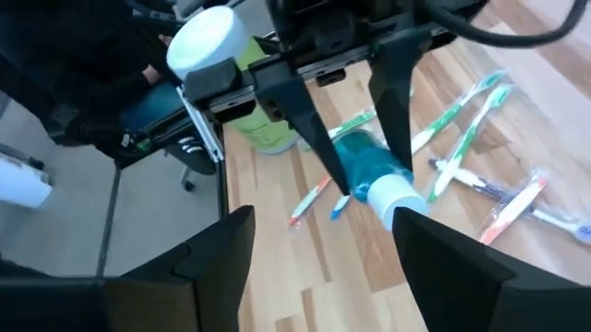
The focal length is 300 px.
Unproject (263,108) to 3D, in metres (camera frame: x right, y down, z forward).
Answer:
(-0.020, -0.036, 0.183)

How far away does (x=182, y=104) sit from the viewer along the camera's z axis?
2.181 ft

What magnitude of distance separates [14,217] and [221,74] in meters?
3.45

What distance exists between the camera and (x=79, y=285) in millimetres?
35

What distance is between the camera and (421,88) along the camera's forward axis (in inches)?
17.58

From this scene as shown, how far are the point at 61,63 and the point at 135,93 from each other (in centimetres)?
23.4

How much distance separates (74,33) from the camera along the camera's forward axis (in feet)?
3.21

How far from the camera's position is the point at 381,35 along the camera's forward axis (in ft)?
0.59

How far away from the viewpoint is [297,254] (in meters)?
0.41

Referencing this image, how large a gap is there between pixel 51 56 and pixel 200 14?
0.92m

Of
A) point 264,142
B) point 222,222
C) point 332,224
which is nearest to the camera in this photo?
point 222,222

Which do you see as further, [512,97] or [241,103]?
[512,97]

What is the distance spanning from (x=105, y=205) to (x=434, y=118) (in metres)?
2.32

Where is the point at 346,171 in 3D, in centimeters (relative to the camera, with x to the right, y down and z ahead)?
(3.1, 0.2, 18.1)

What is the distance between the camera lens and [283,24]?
16.6 centimetres

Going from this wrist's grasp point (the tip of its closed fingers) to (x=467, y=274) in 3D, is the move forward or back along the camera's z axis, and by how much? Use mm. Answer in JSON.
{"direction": "back", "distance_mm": 44}

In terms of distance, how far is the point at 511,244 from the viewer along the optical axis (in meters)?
0.31

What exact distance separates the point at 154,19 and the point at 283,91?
0.38 m

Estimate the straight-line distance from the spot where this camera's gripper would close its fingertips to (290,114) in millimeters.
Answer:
83

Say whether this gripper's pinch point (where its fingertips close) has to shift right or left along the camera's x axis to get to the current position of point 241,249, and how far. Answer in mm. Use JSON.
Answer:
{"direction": "left", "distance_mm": 26}

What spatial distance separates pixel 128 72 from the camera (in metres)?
1.10

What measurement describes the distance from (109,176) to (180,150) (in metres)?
1.49

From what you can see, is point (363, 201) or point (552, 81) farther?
point (552, 81)

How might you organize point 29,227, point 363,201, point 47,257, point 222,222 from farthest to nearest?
point 29,227, point 47,257, point 363,201, point 222,222

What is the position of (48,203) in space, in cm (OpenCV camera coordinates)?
(-205.9, 30.2, 246.8)

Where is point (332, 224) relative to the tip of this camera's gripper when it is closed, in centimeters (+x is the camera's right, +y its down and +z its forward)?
(4.0, 6.0, 30.0)

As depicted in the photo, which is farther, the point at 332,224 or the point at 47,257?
the point at 47,257
